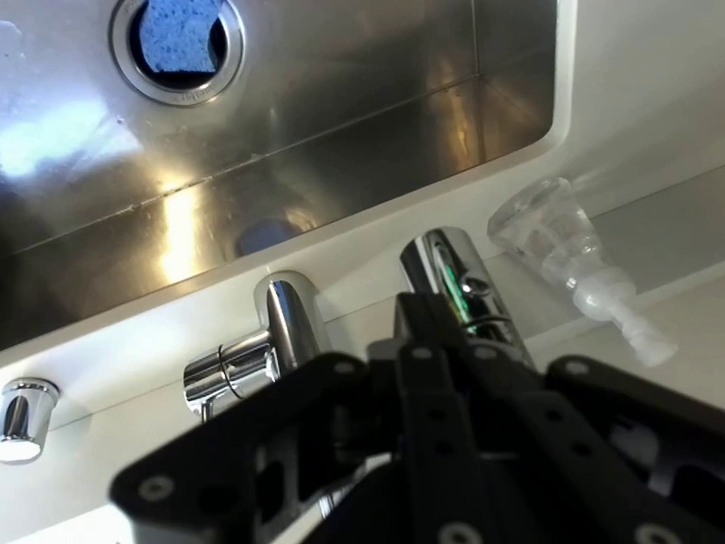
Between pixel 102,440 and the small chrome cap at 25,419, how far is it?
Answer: 7.6cm
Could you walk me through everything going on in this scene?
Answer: A stainless steel sink with a blue sponge resting in its drain is set into a white counter. Shiny chrome fixtures stand along the edge, next to a clear bottle with a pump top. Part of a black mechanical gripper reaches in from the bottom of the view.
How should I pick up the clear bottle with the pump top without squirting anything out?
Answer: Grip its body, not the pump.
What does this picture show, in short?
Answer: It's a view down past a black gripper at a metal sink with chrome fixtures and a clear pump bottle beside it.
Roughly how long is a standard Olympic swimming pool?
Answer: 50 metres
